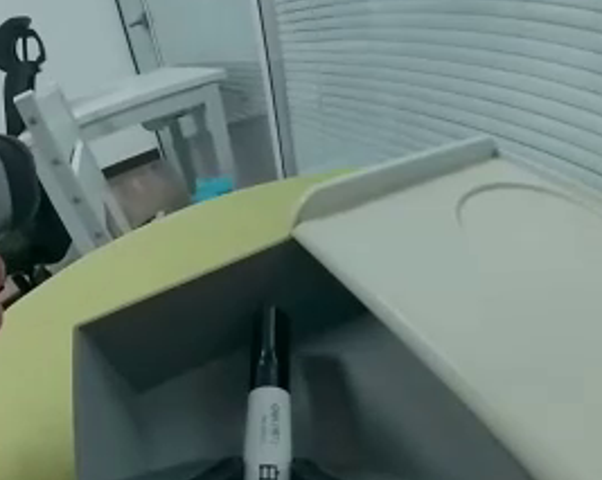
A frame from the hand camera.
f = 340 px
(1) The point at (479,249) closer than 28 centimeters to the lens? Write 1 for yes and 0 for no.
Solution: 1
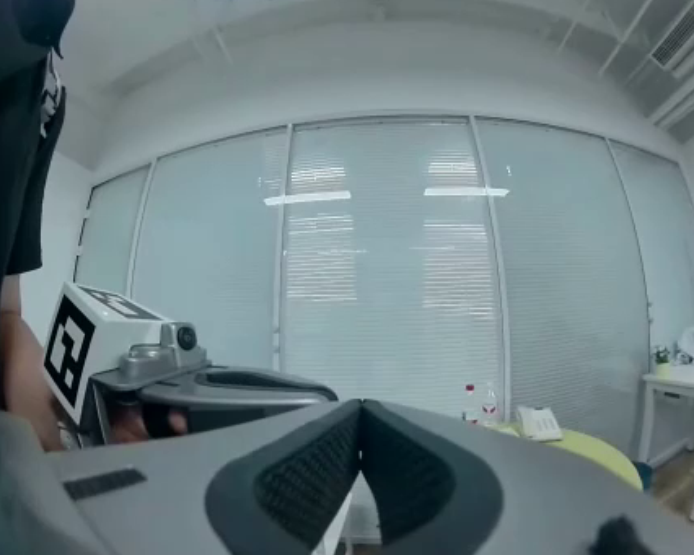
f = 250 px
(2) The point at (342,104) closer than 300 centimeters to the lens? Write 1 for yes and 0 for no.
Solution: 1
